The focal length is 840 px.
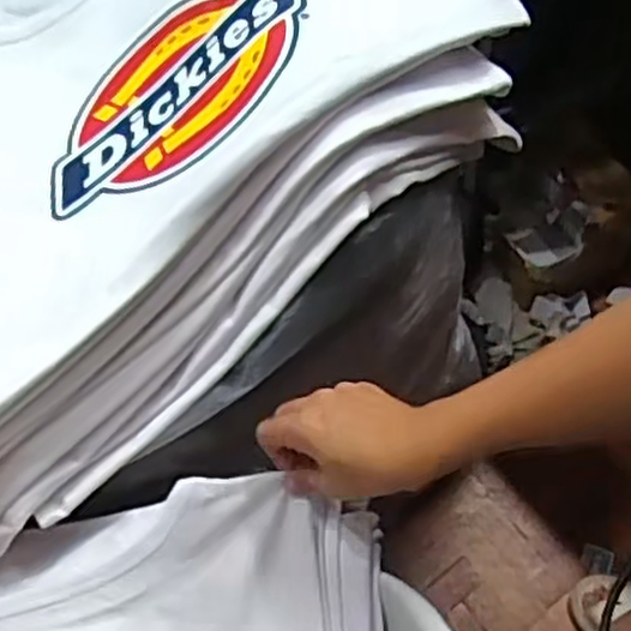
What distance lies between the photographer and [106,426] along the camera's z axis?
565 millimetres

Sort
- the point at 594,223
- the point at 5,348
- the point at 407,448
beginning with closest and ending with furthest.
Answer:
1. the point at 407,448
2. the point at 5,348
3. the point at 594,223

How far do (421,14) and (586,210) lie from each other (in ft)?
2.634

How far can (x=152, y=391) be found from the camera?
569 millimetres

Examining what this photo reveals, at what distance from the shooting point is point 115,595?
1.792ft

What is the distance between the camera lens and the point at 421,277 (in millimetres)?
689

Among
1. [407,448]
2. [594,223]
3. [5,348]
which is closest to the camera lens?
[407,448]

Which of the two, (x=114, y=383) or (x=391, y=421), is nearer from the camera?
(x=391, y=421)

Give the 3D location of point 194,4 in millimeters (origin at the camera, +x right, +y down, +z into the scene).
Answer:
(-87, -227, 612)

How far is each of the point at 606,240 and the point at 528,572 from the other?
526mm

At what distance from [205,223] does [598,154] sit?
36.80 inches

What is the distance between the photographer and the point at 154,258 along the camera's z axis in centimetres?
53.7

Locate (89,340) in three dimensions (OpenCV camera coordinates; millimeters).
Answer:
(-137, 14, 526)

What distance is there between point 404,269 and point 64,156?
0.855 ft

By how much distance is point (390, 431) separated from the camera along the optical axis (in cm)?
47.5

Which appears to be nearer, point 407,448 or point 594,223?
point 407,448

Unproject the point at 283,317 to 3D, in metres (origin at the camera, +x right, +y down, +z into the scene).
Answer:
(-0.020, 0.001, 0.564)

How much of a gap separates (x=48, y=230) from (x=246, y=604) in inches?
10.76

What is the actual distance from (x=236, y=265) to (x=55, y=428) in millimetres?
156

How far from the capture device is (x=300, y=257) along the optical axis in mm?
562

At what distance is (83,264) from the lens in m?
0.546

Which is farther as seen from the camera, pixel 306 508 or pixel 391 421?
pixel 306 508

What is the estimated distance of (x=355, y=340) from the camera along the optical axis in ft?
2.232
